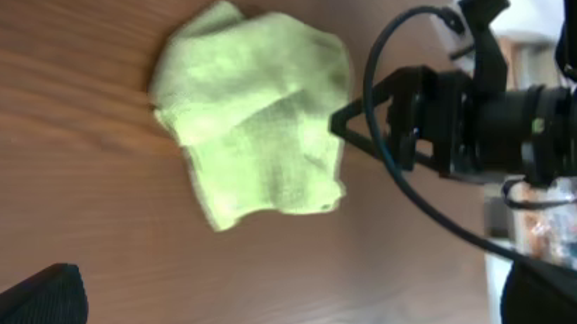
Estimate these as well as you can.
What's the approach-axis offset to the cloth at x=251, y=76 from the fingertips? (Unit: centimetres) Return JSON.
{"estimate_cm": 25.5}
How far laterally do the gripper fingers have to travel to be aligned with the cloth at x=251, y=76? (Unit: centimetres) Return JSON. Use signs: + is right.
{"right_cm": -2.6}
